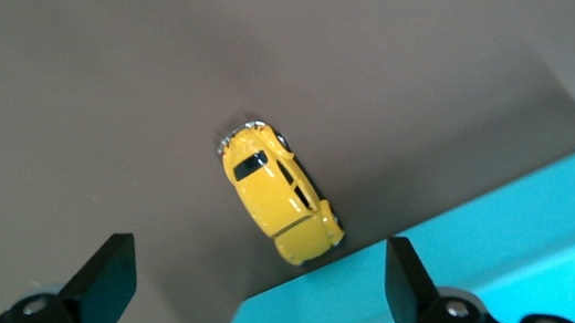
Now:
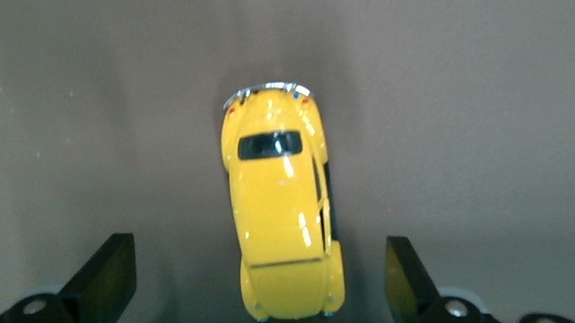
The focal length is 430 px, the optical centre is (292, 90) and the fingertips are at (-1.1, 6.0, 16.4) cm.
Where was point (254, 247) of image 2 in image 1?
[269, 225]
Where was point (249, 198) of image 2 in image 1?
[254, 200]
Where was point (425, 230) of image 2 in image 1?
[375, 169]
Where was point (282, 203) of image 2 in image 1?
[272, 194]
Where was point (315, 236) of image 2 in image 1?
[299, 204]
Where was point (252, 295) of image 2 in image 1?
[287, 252]
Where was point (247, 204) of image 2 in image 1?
[254, 203]
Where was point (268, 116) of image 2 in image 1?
[243, 148]
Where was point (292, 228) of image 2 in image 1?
[285, 205]
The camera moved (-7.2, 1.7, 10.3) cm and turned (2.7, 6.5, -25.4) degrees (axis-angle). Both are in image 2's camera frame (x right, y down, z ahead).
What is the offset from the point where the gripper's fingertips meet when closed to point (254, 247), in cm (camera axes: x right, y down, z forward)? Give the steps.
Match in image 1: (269, 225)
Lens distortion: small
With the camera's turn undone = (269, 225) rotated by (-2.7, -6.5, 25.4) degrees = (158, 215)
Disparity in x = 158 - 254 = -96 px
Pixels from centre = 158 - 292 = -134 px
Depth = (focal length · move right - pixels from centre · move ahead) / disparity = (430 · (-7.2) - (-134) · 10.3) / (-96) = (-3096 - (-1380.2)) / (-96) = -1715.8 / (-96) = 17.9 cm
Right of the camera = (x - centre x) · depth / focal length = (254 - 292) · 17.9 / 430 = -1.6 cm
Down from the camera = (y - centre y) · depth / focal length = (247 - 90) · 17.9 / 430 = 6.5 cm
From the fingertips = (right, down, depth) - fingertips = (-1.6, 6.5, 17.9) - (-1.1, 6.0, 16.4) = (-0.5, 0.5, 1.5) cm
Between the fingers? maybe
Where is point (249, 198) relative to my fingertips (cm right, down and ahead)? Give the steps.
Match in image 1: (254, 200)
Lens distortion: small
With the camera's turn undone = (254, 200) rotated by (-2.7, -6.5, 25.4) degrees = (155, 185)
Disparity in x = 155 - 249 = -94 px
Pixels from centre = 155 - 292 = -137 px
Depth = (focal length · move right - pixels from centre · move ahead) / disparity = (430 · (-7.2) - (-137) · 10.3) / (-94) = (-3096 - (-1411.1)) / (-94) = -1684.9 / (-94) = 17.9 cm
Right of the camera = (x - centre x) · depth / focal length = (249 - 292) · 17.9 / 430 = -1.8 cm
Down from the camera = (y - centre y) · depth / focal length = (198 - 90) · 17.9 / 430 = 4.5 cm
From the fingertips = (right, down, depth) - fingertips = (-1.8, 4.5, 17.9) - (-1.1, 6.0, 16.4) = (-0.7, -1.5, 1.5) cm
Between the fingers? no
